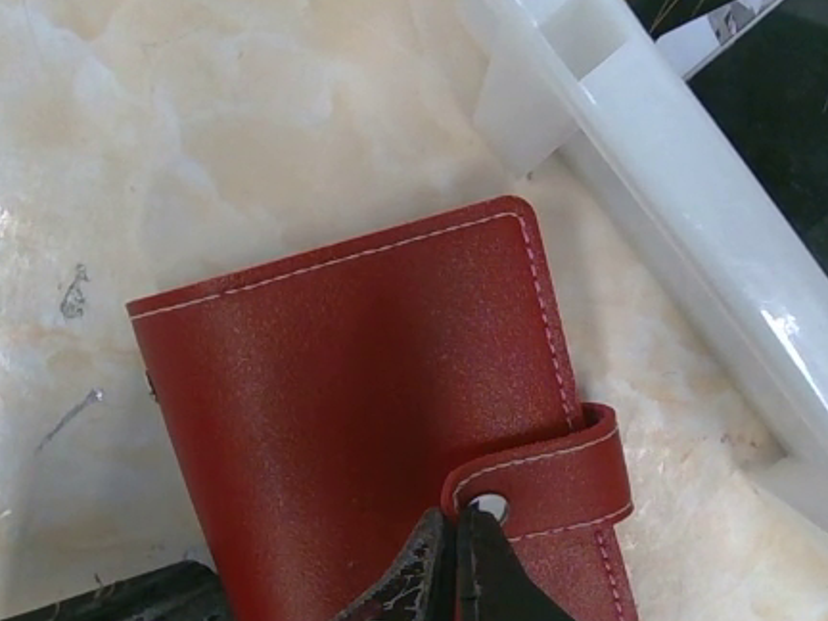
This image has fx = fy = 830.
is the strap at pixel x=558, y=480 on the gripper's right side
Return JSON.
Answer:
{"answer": true}
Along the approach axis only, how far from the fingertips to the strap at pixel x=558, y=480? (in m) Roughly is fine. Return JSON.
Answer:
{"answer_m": 0.01}
